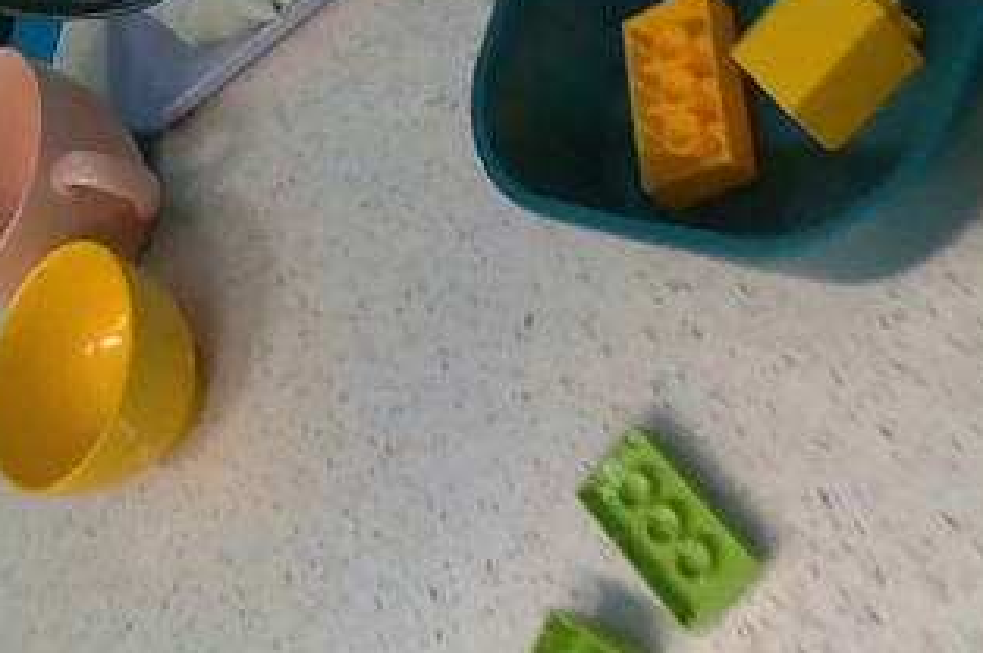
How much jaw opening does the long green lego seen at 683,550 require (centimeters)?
roughly 3.0 centimeters
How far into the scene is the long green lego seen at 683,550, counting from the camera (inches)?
14.9 inches from the camera.
